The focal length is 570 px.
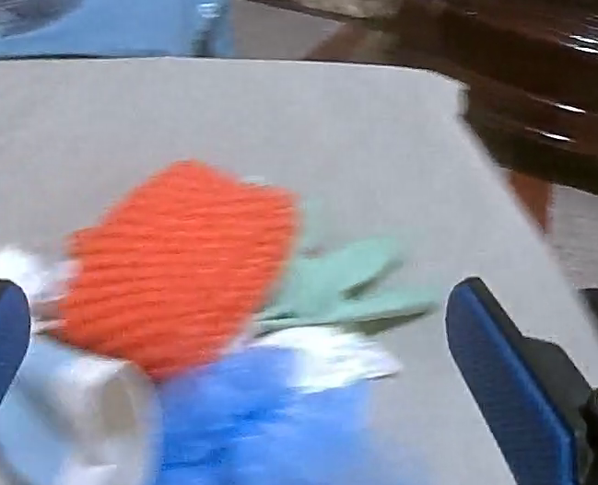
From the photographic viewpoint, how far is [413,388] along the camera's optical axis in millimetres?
272

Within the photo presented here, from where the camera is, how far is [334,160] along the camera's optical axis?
1.373 feet

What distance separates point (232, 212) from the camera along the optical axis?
0.248 m

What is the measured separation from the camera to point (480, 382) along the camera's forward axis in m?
0.099

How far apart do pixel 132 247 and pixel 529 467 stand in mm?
187

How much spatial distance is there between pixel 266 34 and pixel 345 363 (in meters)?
1.856

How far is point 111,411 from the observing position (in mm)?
173

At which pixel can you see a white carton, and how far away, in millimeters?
[88, 446], 171 millimeters

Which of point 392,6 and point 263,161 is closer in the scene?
point 263,161

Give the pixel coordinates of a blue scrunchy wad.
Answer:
[282, 483]

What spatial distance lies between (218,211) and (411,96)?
32.9 cm

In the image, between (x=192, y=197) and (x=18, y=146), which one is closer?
(x=192, y=197)

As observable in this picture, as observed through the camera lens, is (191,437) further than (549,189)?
No

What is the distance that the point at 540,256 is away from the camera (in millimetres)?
358

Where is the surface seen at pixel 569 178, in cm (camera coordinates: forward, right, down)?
(135.2, 70.7, -13.8)

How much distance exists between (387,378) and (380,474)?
0.244 ft

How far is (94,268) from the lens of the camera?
0.225m

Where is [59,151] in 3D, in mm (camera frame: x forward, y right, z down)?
(393, -178, -64)

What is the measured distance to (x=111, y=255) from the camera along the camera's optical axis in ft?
0.749
